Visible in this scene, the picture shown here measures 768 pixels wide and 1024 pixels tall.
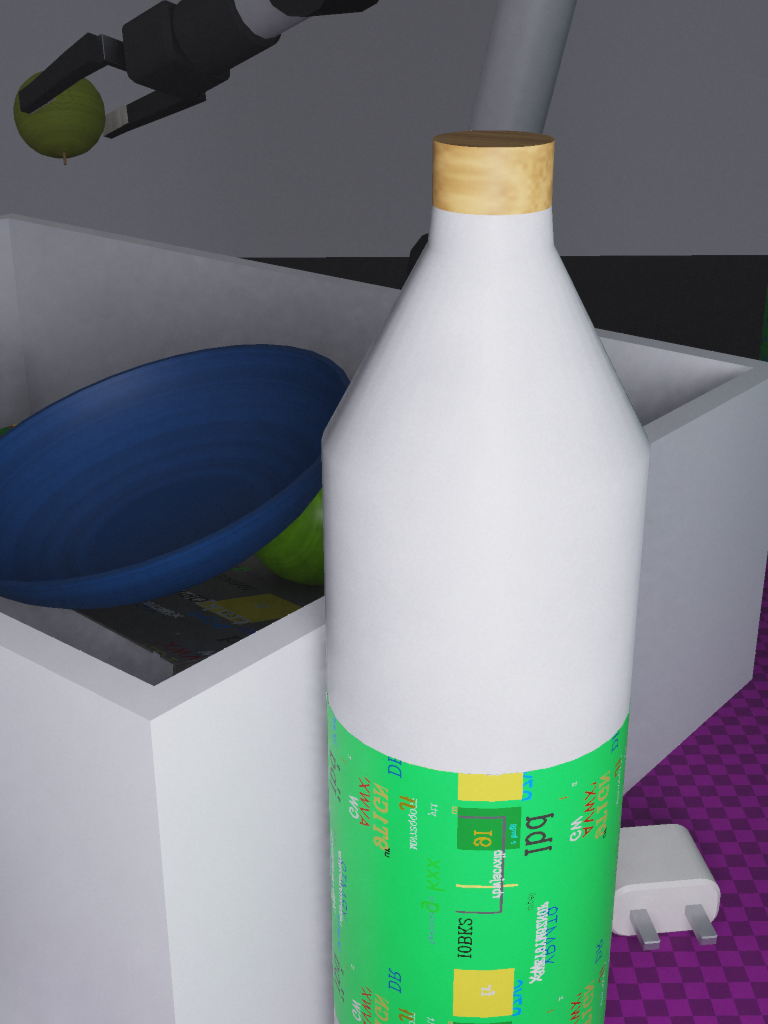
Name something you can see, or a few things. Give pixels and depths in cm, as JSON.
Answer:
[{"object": "bowl", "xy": [162, 474], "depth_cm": 62.9}]

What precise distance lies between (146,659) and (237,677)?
0.158m

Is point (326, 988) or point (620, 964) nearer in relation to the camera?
point (326, 988)

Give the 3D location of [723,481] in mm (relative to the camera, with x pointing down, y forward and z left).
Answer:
(-14, 609, -154)

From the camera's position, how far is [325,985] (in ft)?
1.488

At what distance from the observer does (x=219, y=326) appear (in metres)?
0.863

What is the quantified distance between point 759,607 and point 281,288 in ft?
1.114

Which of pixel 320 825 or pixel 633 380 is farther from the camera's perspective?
pixel 633 380

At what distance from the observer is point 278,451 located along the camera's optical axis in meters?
0.608

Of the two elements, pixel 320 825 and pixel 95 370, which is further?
pixel 95 370

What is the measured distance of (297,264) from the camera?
4.924 metres

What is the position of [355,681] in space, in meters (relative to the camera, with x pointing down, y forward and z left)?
(0.046, 0.362, 0.008)

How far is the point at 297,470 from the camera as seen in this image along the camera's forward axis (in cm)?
58.8

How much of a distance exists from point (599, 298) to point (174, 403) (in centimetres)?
395.7

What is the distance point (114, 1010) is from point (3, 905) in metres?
0.055

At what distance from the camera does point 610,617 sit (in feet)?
1.149

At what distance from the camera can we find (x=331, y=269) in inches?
190.96

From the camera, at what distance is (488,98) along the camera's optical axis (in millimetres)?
918
